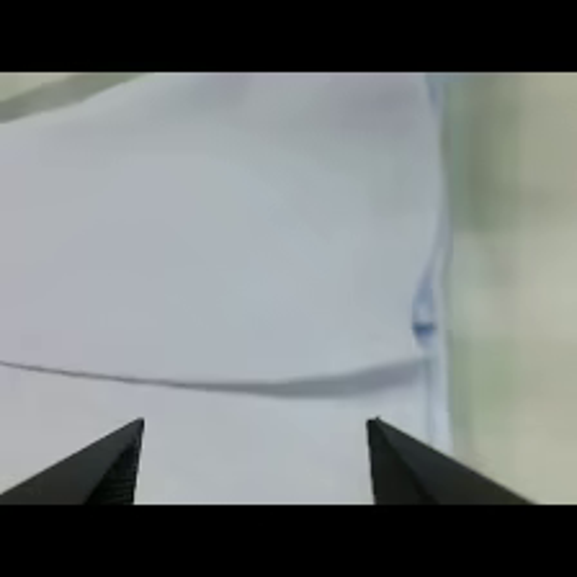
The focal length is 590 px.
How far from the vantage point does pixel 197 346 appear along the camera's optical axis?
29.8 cm

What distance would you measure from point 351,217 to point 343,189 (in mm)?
11

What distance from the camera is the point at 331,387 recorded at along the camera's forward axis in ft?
0.846

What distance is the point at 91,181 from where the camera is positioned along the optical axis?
0.300 metres

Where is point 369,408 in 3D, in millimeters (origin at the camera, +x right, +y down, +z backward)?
(50, 37, -250)

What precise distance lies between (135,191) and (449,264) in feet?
0.502

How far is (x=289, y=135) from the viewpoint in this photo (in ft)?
0.740

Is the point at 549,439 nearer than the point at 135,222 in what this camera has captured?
Yes

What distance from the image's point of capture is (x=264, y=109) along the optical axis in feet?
0.747

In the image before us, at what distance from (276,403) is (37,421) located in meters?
0.216

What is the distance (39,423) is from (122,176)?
8.36 inches

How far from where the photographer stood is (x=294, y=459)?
0.939 ft

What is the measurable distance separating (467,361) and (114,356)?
0.201 meters

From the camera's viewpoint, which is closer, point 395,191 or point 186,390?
point 395,191

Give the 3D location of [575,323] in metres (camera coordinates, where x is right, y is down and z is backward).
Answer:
(0.105, 0.001, -0.191)

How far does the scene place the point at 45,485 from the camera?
5.49 inches

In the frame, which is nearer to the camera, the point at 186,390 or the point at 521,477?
the point at 521,477

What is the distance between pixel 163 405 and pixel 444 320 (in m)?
0.172

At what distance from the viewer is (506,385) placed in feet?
0.696

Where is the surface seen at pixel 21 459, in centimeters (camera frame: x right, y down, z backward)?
(-17.4, 10.6, -45.1)

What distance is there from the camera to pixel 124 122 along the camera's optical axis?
0.272 meters
